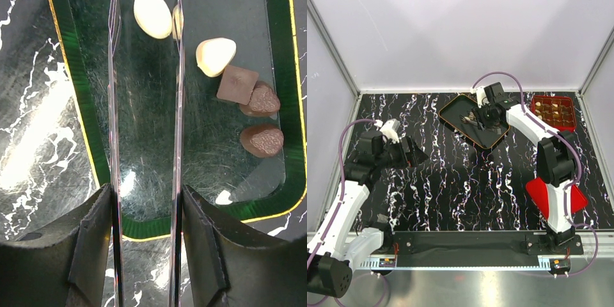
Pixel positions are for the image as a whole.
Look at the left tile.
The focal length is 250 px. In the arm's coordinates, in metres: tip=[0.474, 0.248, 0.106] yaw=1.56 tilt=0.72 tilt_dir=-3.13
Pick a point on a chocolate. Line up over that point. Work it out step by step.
Chocolate: pixel (215, 56)
Going straight down, the gripper lands at: (148, 162)
Gap right in the picture ≈ 0.056 m
Gap up in the picture ≈ 0.092 m
Picture right, in the arm's axes = (cos(yaw), sin(yaw)) = (cos(1.56), sin(1.56)) = (0.011, 1.000)
Picture up, in the arm's axes = (-sin(yaw), cos(yaw)) = (-1.000, 0.011)
Move = gap right · picture right + gap up · picture up = 0.056 · (0.011, 1.000) + 0.092 · (-1.000, 0.011) = (-0.091, 0.057) m
Target = tip + move = (0.474, 0.248) + (-0.091, 0.057) = (0.383, 0.305) m
Distance to move = √((-0.091)² + 0.057²) = 0.107 m
Lined up before moving (within 0.02 m)? 0.107 ≥ 0.02, so no
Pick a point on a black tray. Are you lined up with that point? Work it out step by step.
Black tray: pixel (291, 127)
Going straight down, the gripper lands at: (148, 162)
Gap right in the picture ≈ 0.125 m
Gap up in the picture ≈ 0.032 m
Picture right, in the arm's axes = (cos(yaw), sin(yaw)) = (cos(1.56), sin(1.56)) = (0.011, 1.000)
Picture up, in the arm's axes = (-sin(yaw), cos(yaw)) = (-1.000, 0.011)
Move = gap right · picture right + gap up · picture up = 0.125 · (0.011, 1.000) + 0.032 · (-1.000, 0.011) = (-0.031, 0.125) m
Target = tip + move = (0.474, 0.248) + (-0.031, 0.125) = (0.443, 0.373) m
Distance to move = √((-0.031)² + 0.125²) = 0.129 m
Lined up (within 0.02 m)? 0.129 ≥ 0.02, so no
